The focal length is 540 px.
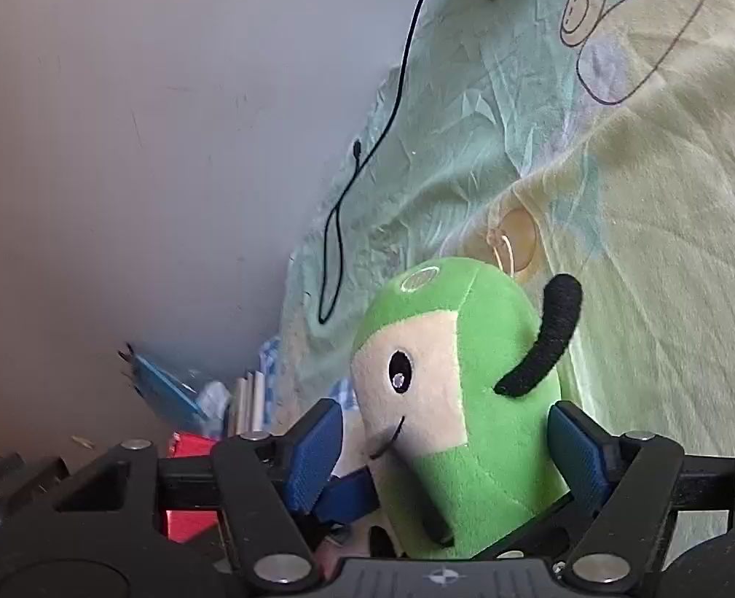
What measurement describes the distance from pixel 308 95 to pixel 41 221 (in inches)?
20.79

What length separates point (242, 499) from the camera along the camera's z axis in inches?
2.99

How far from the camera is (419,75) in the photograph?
1.467 feet

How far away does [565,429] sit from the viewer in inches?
4.77

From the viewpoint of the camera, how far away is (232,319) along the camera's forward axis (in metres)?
1.003

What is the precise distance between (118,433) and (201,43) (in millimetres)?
1513

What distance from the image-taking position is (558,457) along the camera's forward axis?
4.96 inches

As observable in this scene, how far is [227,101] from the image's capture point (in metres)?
0.594

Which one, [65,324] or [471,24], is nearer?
[471,24]

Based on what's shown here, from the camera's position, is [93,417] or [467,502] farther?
[93,417]

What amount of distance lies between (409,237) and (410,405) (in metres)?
0.246

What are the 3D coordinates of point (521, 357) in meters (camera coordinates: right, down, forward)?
(0.042, 0.016, 0.145)

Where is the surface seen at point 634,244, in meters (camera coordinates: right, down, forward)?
(0.091, -0.018, 0.169)

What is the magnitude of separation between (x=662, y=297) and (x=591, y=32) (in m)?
0.141

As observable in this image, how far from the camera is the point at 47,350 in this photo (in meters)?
1.178

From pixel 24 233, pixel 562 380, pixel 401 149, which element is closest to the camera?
pixel 562 380

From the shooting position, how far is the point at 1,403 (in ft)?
5.196

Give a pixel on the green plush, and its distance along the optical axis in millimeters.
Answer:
[475,380], 142 millimeters
